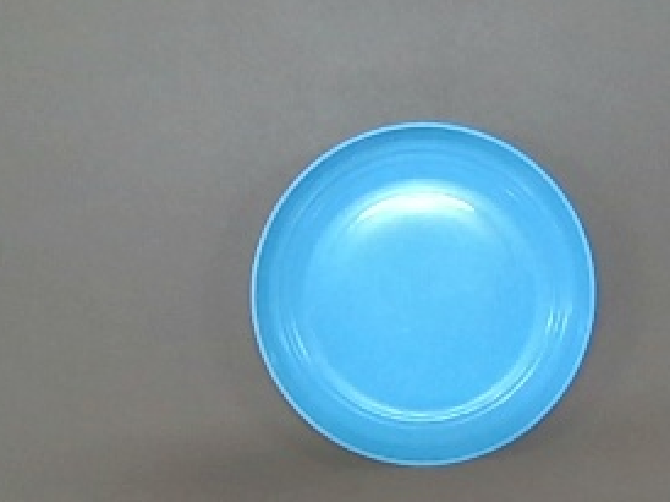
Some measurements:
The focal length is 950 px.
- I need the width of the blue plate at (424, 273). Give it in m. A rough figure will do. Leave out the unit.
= 0.20
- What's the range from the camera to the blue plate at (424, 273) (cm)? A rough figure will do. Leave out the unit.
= 56
